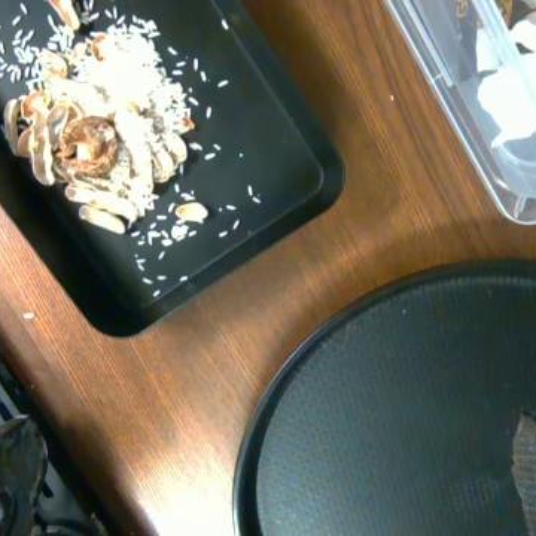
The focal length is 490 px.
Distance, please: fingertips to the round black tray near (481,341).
Approx. 28.8 centimetres.
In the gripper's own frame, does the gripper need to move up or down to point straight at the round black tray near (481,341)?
Down.
